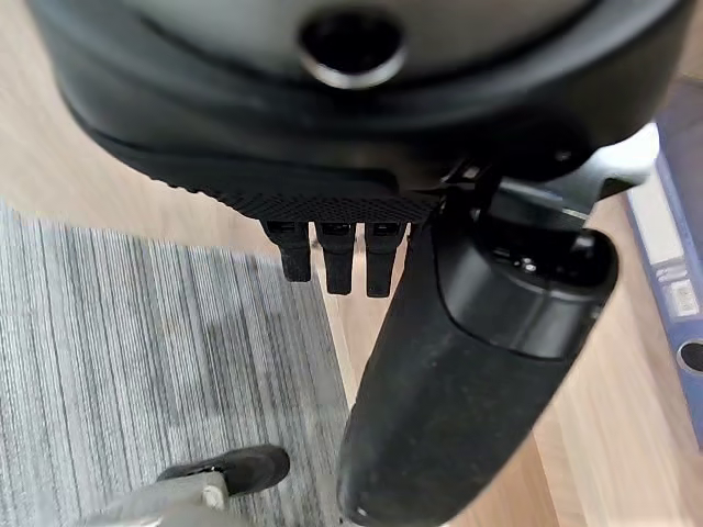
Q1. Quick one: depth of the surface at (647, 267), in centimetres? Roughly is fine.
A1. 25 centimetres

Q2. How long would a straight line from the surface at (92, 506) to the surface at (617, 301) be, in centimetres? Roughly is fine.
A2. 66 centimetres

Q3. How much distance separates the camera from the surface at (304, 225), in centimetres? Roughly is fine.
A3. 13 centimetres

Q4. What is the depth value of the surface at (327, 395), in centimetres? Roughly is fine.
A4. 60 centimetres

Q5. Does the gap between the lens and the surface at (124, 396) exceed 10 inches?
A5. Yes

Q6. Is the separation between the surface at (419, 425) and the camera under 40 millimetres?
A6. No

